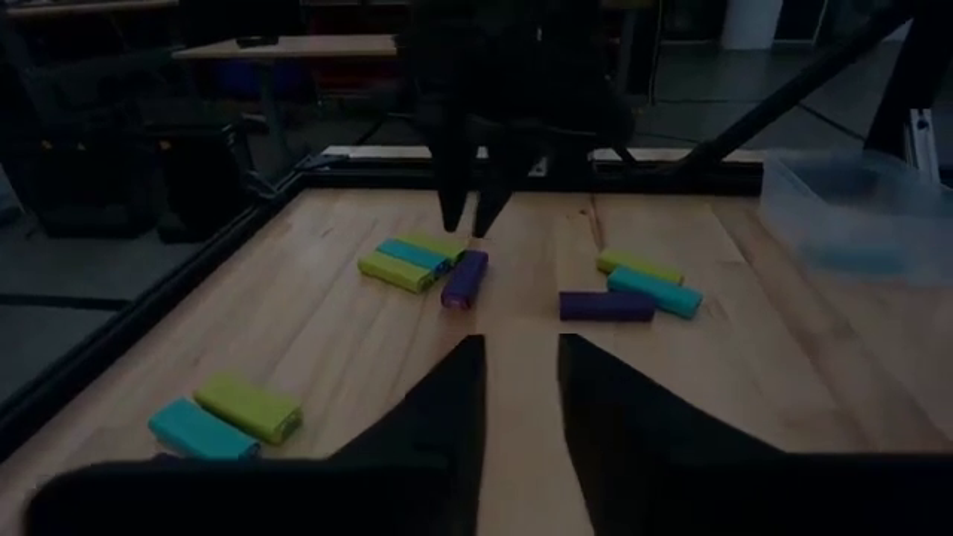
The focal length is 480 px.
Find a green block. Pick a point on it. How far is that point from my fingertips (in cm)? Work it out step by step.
Where the fingertips would meet: pixel (524, 356), depth ≈ 11.0 cm
Green block: pixel (256, 410), depth ≈ 30.6 cm
Forward = object depth - fingertip depth = 30.6 - 11.0 = 19.6 cm
Right of the fingertips ≈ -15.2 cm
Down from the fingertips ≈ 6.9 cm
Total distance = √(forward² + right² + down²) = √(19.6² + (-15.2)² + 6.9²) = 25.7 cm
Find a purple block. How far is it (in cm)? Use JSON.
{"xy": [462, 289], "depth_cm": 41.8}
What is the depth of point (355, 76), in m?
3.454
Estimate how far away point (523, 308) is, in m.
0.413
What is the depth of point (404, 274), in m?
0.441
